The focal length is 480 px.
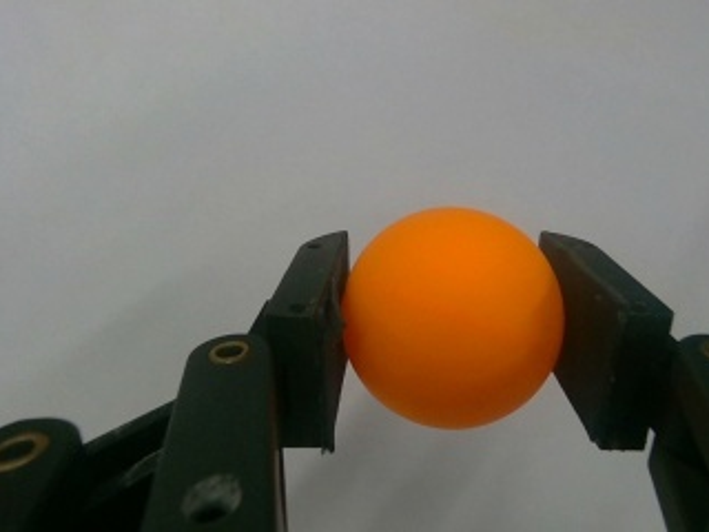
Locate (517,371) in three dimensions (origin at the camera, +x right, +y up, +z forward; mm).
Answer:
(28, -18, 82)

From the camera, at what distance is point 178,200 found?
0.174 m

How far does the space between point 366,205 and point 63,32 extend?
0.142 metres

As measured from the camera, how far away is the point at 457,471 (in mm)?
142

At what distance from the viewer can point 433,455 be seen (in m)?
0.143

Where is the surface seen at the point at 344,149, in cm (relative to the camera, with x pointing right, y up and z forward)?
(-0.4, 4.6, 19.1)

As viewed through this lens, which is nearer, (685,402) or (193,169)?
(685,402)

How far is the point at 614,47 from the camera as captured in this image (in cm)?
23.7

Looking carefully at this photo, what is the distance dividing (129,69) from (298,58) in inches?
2.63

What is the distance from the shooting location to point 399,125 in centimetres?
19.9

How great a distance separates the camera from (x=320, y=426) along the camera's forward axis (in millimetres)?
81

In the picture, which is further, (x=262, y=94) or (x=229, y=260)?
(x=262, y=94)

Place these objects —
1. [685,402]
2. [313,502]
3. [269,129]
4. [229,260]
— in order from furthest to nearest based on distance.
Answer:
[269,129], [229,260], [313,502], [685,402]

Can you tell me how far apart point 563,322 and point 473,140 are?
0.419ft

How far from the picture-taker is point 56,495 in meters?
0.056

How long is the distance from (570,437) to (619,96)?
0.166 metres

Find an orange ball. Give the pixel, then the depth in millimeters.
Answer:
(453,318), 80 millimeters

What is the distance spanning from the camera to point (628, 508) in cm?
14.1
